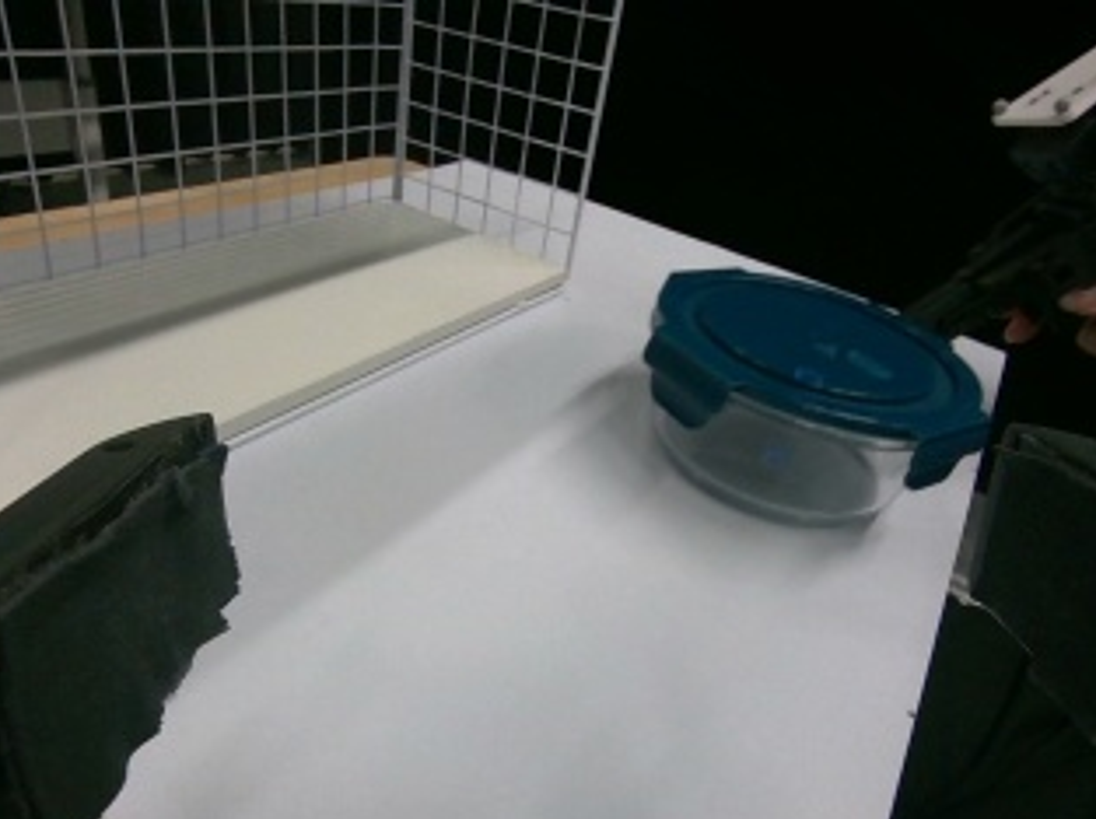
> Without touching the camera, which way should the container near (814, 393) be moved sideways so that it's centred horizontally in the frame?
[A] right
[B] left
B
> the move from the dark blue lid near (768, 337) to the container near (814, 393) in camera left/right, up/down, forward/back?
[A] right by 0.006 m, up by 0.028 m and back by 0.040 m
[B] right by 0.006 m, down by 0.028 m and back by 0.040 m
B
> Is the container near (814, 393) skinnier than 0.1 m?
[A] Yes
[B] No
B
